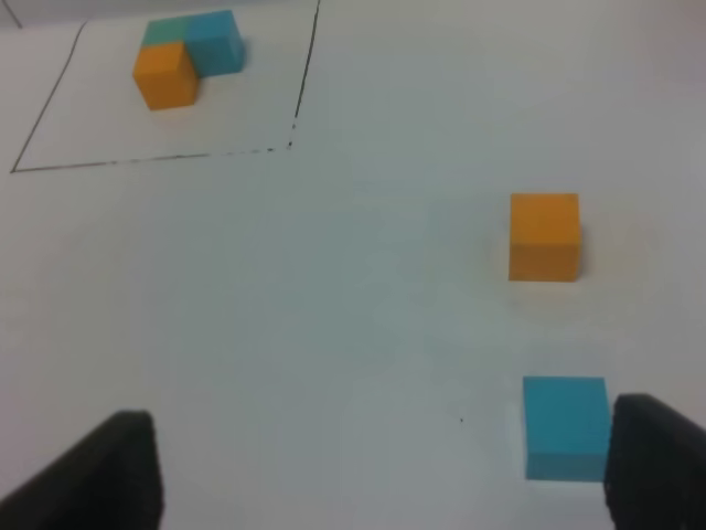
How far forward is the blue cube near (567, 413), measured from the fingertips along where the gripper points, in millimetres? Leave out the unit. 165
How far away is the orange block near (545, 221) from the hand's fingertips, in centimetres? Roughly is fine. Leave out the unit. 29
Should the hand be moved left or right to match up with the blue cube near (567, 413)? right
